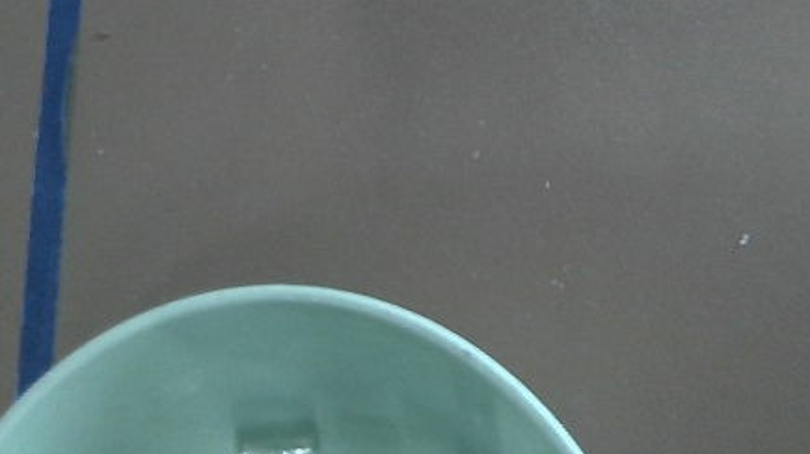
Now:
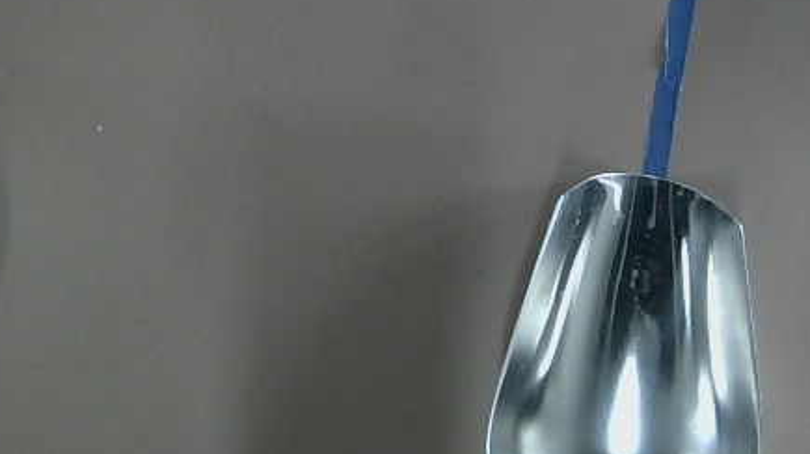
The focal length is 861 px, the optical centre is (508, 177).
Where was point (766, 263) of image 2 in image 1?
out of view
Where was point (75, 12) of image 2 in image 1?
[656, 62]
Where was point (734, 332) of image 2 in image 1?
out of view
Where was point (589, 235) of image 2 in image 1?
out of view
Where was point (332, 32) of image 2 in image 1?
out of view
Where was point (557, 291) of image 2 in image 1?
out of view
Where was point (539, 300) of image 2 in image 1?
out of view
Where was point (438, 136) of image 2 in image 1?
out of view
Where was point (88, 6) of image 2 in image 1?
[676, 49]
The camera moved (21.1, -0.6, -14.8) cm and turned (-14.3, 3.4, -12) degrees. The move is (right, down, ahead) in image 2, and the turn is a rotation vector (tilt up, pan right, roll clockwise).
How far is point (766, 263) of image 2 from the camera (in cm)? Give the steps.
In image 1: out of view, so can't triangulate
Depth by eye ≈ 33.9 cm
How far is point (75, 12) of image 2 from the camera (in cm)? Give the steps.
In image 1: (656, 62)
Lens distortion: small
Without the rotation = (656, 62) rotated by (14.3, -3.4, 12) degrees = (657, -134)
Shift in x = 657 - 75 = 582 px
Pixels from centre = 657 - 508 = 149 px
Depth = (focal length × move right - pixels from centre × move ahead) / shift = (861 × 21.1 - 149 × (-14.8)) / 582 = (18167.1 - (-2205.2)) / 582 = 20372.3 / 582 = 35.0 cm
